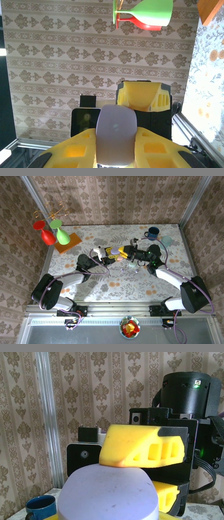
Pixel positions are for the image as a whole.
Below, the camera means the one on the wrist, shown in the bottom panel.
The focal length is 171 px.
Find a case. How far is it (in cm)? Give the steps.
Position in the image: (108, 505)
Edges: (57, 512), (158, 512)
Size in pixels = 158 − 57 = 101 px
Real size ≈ 3.6 cm
Distance from the camera = focal length × real size / size in pixels = 171 × 3.6 / 101 = 6.1 cm
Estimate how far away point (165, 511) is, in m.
0.122
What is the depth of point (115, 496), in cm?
6.4
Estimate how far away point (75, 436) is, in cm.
79.4
